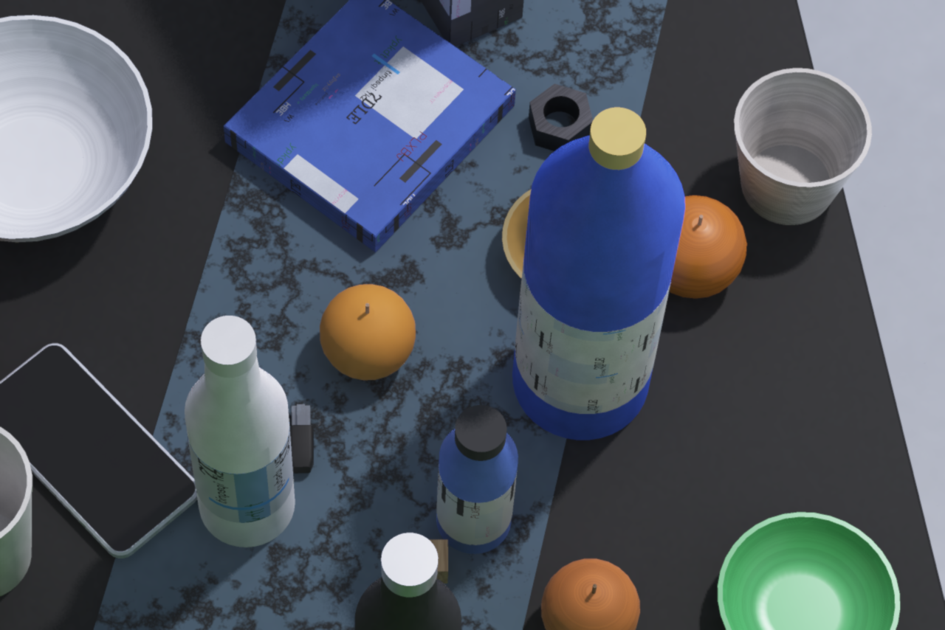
<question>Find the depth of the bottle located at (x=596, y=279). Measure in m. Round it.</question>
<answer>1.5</answer>
<question>I want to know how far the nut located at (x=559, y=103) is from the camera. Measure in m. Round it.</question>
<answer>1.8</answer>
<question>Quick check: how far is the box located at (x=370, y=118) from the cup located at (x=798, y=142), in m? Round it.</question>
<answer>0.3</answer>
<question>How far from the camera would you say the cup located at (x=798, y=142) is, in m? Round it.</question>
<answer>1.8</answer>
<question>Where along the depth axis is the box located at (x=370, y=118), counting from the camera, in m? Round it.</question>
<answer>1.8</answer>
<question>In the actual world, the bottle located at (x=596, y=279) is how far from the nut located at (x=559, y=103), in m? Round it.</question>
<answer>0.3</answer>
